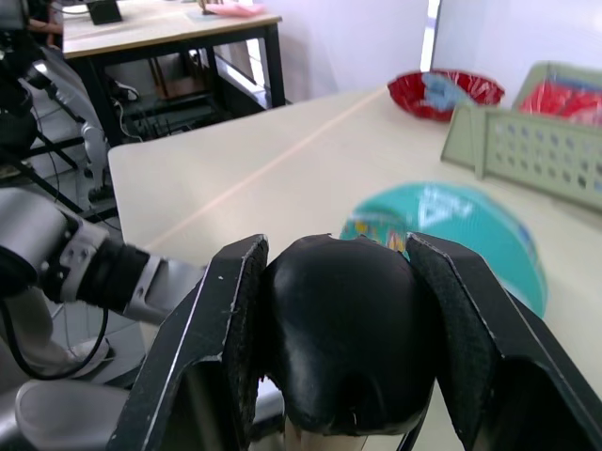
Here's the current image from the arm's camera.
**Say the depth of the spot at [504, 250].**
0.268 m

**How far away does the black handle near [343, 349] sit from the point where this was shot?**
0.066 m

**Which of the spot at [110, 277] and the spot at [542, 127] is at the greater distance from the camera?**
the spot at [542, 127]

